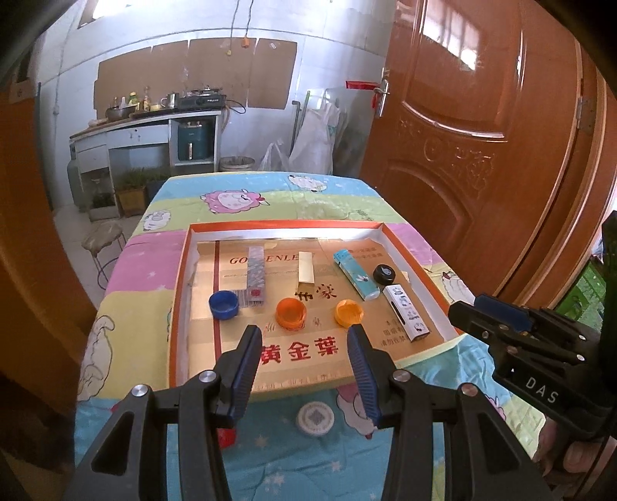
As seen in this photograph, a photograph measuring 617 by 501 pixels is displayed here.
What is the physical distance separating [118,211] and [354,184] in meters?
1.746

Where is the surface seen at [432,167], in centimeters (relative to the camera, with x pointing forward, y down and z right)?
(64.7, -33.7, 41.5)

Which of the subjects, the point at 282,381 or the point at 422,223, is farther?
the point at 422,223

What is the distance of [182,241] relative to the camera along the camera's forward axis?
0.310 meters

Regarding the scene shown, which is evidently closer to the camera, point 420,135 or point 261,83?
point 420,135

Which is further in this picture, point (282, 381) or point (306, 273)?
point (306, 273)

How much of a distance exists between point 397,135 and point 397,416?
0.973 metres

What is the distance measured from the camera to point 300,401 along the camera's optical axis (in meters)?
0.178

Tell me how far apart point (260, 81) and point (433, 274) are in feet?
6.499

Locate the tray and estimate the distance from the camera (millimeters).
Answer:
(181, 308), 210 millimeters

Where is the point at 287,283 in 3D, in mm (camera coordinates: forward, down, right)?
(276, 16, -22)

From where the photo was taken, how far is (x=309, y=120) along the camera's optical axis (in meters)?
1.355

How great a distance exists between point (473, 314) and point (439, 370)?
0.389ft

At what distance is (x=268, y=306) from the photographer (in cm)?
24.5

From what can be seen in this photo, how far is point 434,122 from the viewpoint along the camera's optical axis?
59.0 centimetres

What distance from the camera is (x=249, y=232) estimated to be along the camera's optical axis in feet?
1.050

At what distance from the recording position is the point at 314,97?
65.18 inches

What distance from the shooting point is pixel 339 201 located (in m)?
0.493
